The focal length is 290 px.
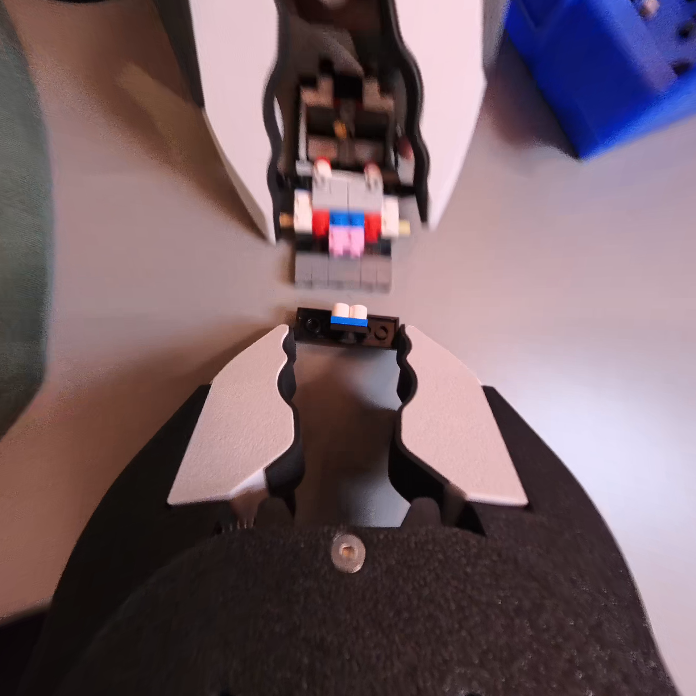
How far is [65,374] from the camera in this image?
13.7 centimetres

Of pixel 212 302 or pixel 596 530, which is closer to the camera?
pixel 596 530

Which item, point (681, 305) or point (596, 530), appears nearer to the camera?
point (596, 530)

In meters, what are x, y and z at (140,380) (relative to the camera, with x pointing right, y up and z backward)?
(-0.099, -0.015, -0.139)

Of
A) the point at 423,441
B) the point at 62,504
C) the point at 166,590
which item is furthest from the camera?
the point at 62,504

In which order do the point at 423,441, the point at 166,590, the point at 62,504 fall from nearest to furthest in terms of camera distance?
the point at 166,590 < the point at 423,441 < the point at 62,504

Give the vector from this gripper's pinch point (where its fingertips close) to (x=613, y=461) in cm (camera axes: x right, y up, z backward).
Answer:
(13.5, -6.6, -0.4)

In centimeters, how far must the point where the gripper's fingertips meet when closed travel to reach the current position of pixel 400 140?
10.1

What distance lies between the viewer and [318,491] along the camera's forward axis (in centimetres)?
13.8

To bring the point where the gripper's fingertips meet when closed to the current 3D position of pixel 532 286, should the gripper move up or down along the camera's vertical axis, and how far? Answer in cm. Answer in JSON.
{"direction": "up", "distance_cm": 2.5}

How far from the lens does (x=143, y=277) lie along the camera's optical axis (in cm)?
14.5

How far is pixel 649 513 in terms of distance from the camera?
0.480 ft

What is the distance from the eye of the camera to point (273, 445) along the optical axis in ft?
0.238

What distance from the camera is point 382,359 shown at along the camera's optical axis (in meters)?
0.148

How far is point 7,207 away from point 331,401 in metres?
0.169

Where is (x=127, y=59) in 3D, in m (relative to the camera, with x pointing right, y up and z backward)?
(-0.120, 0.158, -0.160)

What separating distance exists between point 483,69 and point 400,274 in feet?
0.265

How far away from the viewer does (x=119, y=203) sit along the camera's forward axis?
5.88 inches

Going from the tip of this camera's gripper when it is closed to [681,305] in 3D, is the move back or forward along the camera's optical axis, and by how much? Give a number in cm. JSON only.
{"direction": "forward", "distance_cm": 1.8}

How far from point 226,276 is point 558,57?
19.9 cm

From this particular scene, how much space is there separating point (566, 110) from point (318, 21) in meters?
0.137

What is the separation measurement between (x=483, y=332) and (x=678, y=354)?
10.9cm

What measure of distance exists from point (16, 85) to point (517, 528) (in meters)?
0.277

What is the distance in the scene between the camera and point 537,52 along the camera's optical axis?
0.510 ft

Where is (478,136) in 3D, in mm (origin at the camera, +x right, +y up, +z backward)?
(75, 122, -168)

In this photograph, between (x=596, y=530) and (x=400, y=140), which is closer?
(x=596, y=530)

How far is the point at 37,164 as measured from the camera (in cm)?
14.7
